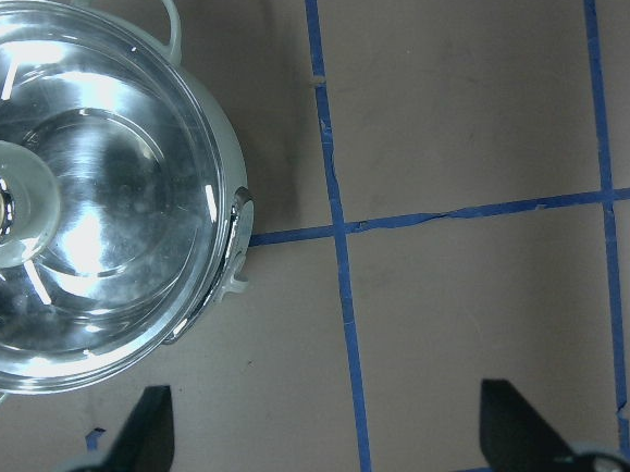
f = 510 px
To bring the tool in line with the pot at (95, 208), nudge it left.
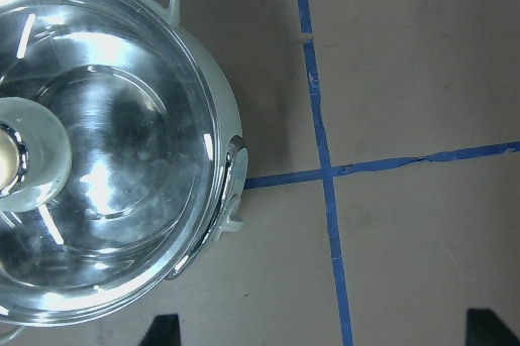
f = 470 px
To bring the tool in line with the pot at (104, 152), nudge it left.
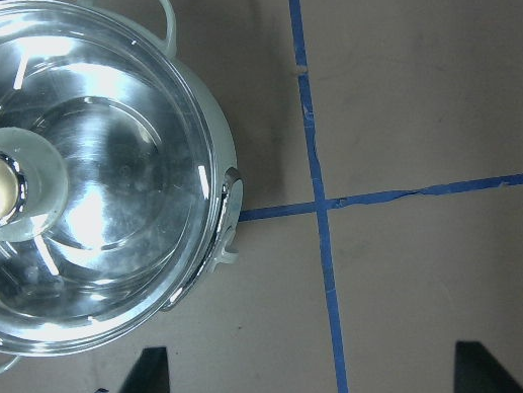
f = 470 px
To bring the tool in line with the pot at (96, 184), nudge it left.
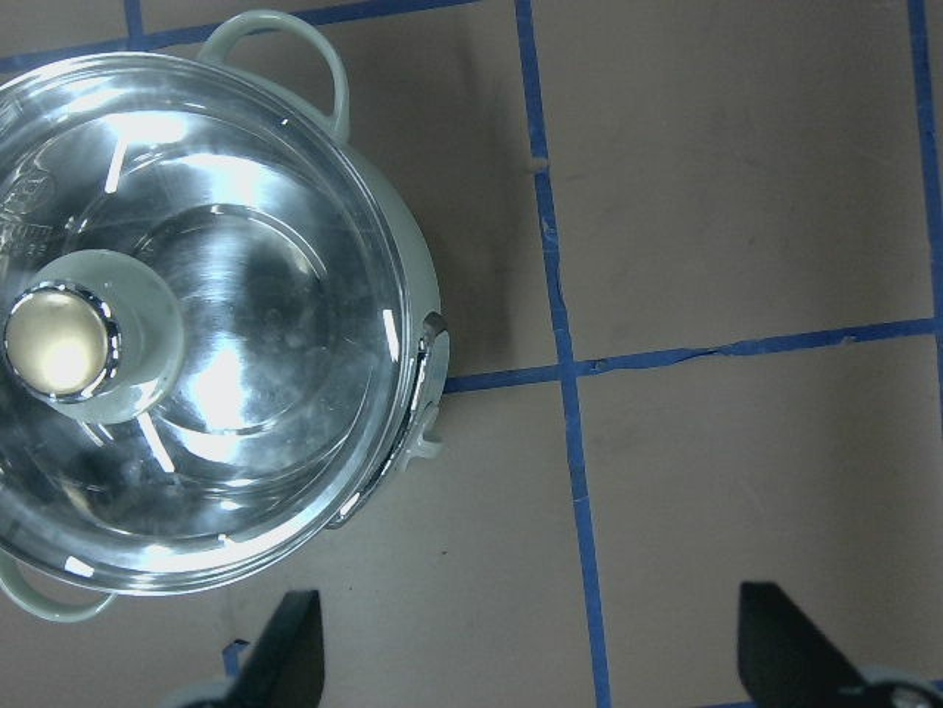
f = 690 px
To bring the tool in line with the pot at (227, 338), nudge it left.
